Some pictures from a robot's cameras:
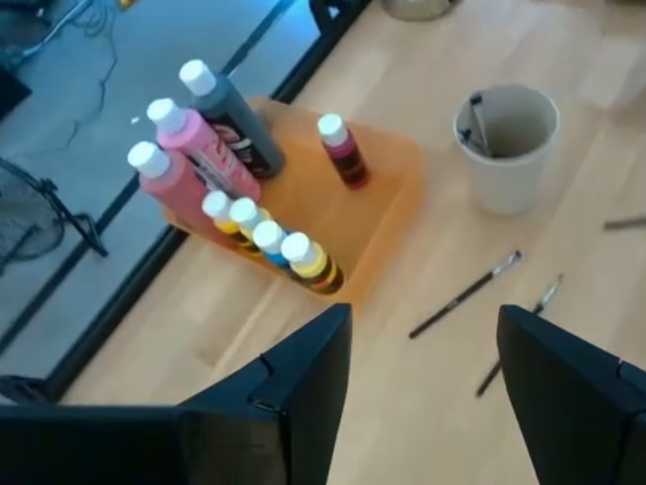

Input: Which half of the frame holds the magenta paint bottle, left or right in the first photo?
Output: Left.
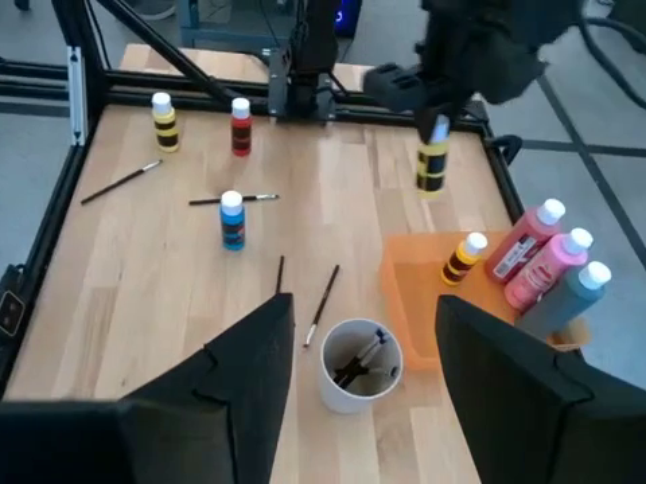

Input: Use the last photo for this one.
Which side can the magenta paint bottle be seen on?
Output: Right.
